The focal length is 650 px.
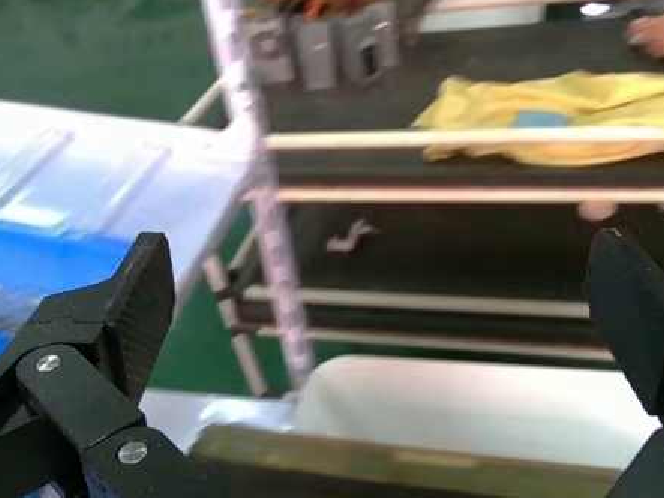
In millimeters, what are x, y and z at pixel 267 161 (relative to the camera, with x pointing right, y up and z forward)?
(-65, 89, 656)

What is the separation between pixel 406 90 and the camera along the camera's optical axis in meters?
1.440

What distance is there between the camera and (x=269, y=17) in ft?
5.027

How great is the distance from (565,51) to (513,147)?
0.482 m

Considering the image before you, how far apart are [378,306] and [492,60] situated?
24.42 inches

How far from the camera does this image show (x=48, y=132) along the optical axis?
2.325ft

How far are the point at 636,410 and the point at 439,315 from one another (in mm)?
704

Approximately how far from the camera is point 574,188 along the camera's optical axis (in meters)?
1.076

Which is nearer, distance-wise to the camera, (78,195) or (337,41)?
(78,195)

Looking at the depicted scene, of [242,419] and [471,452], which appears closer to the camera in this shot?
[471,452]

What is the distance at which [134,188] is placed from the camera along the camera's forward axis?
633mm

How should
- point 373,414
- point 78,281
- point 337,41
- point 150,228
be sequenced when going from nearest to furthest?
point 78,281, point 150,228, point 373,414, point 337,41

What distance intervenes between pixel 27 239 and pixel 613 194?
908mm

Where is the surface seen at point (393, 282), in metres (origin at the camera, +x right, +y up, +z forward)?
(0.141, -0.076, 1.506)

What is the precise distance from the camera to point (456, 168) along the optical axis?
1.141m

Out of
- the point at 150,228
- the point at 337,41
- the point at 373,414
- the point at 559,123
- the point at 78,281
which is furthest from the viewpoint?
the point at 337,41

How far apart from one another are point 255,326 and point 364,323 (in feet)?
0.882

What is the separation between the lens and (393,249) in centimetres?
160.1

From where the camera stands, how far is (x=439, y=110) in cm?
125.0

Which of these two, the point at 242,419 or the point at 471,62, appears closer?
the point at 242,419

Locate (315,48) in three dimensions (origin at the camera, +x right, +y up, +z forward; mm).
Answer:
(-38, 461, 1479)

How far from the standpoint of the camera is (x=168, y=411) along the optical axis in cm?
91.7

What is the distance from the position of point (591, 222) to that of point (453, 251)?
34.0 centimetres
